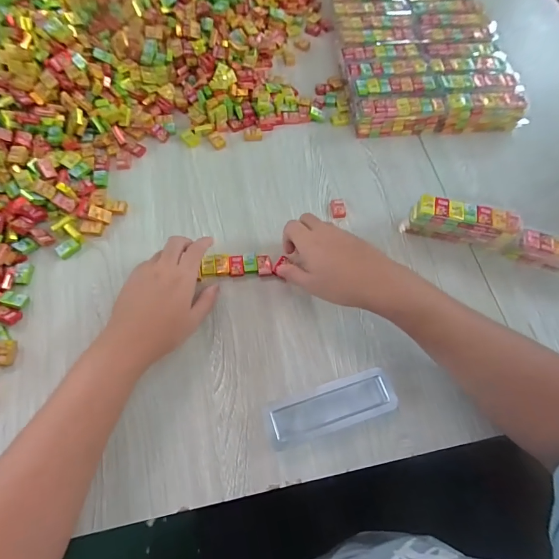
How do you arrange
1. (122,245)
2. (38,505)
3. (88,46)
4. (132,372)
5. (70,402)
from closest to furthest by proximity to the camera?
1. (38,505)
2. (70,402)
3. (132,372)
4. (122,245)
5. (88,46)

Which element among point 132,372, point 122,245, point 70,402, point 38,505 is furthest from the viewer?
point 122,245

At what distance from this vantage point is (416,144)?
1.872 feet

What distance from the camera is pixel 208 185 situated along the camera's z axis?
0.513 metres

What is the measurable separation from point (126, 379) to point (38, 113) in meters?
0.414

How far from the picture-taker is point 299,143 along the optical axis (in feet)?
1.833

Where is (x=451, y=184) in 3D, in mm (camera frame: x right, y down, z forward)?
(253, -140, 534)

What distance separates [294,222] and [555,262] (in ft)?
1.113

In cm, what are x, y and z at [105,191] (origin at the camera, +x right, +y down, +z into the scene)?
(-23.9, -12.2, 49.9)

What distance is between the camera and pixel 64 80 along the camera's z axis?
518 mm

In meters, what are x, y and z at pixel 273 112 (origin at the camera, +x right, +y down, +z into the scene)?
(-0.009, -0.257, 0.561)

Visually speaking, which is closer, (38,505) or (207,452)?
(38,505)

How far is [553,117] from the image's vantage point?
0.785 metres

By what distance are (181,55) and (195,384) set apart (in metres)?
0.509

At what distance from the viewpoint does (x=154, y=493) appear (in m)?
0.356

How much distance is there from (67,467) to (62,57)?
54.1cm

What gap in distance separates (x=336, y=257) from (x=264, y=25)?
0.502 metres

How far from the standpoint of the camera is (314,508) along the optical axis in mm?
552

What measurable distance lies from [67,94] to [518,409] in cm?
67.5

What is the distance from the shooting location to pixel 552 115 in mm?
787

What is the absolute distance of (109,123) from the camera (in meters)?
0.534

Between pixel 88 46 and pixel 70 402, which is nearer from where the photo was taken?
pixel 70 402

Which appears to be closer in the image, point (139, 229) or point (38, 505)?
point (38, 505)
